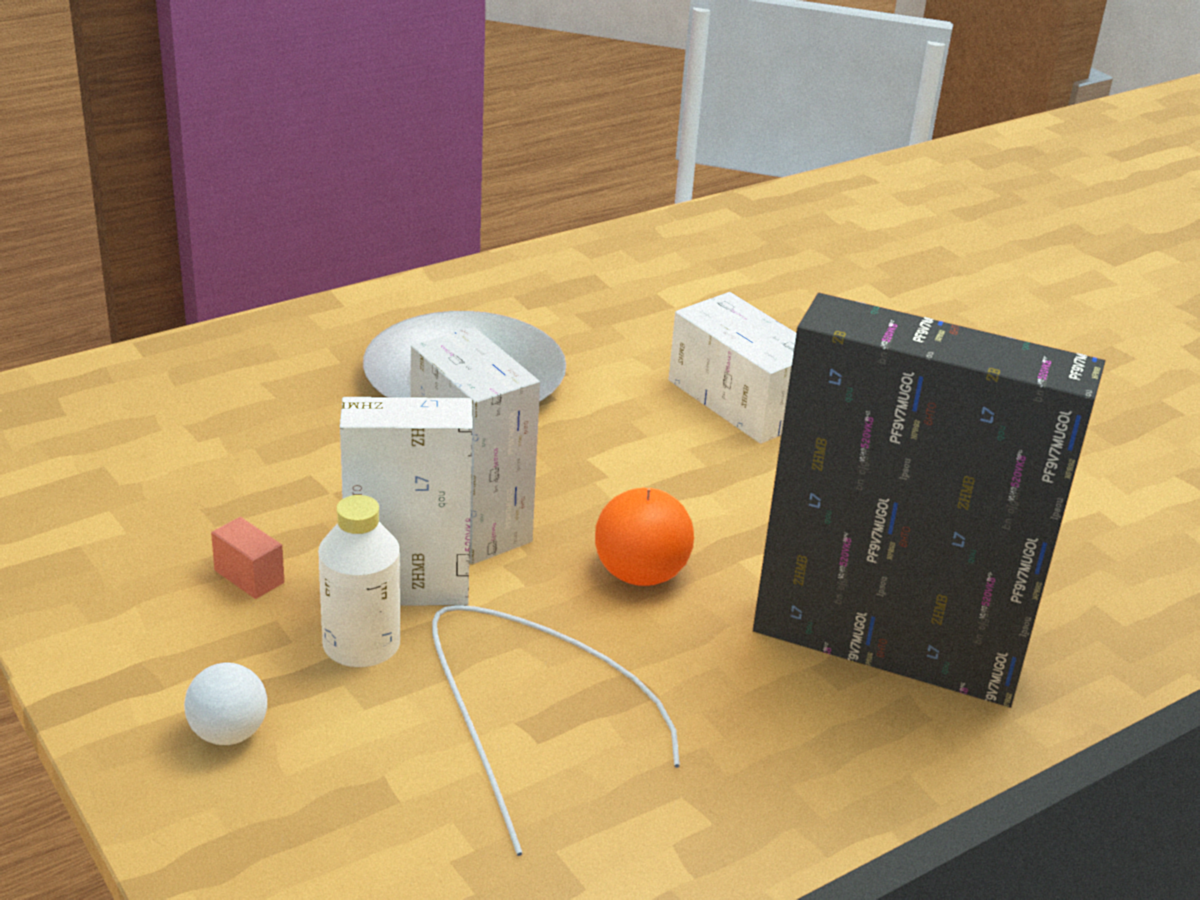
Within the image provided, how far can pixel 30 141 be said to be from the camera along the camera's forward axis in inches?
158.99

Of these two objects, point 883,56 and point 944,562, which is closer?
point 944,562

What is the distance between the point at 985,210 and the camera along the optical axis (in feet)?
6.453

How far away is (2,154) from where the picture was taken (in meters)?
3.970

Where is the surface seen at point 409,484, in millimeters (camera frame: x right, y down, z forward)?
(-142, 26, 1247)

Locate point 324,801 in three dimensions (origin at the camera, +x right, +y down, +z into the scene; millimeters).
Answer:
(-188, 240, 1139)

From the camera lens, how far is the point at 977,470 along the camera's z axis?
116.1cm

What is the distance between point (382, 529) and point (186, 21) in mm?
1771

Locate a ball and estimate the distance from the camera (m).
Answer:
(225, 704), 1.143 m

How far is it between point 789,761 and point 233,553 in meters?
0.457

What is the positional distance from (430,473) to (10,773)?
138.2 centimetres

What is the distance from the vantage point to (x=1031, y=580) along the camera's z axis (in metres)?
1.191

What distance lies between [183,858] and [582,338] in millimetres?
736

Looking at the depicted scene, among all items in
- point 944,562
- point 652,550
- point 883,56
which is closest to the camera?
point 944,562

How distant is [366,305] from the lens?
5.566ft

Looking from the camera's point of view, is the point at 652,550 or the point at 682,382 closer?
the point at 652,550

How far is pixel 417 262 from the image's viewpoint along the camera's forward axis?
3250 mm

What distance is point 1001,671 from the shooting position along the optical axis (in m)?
1.243
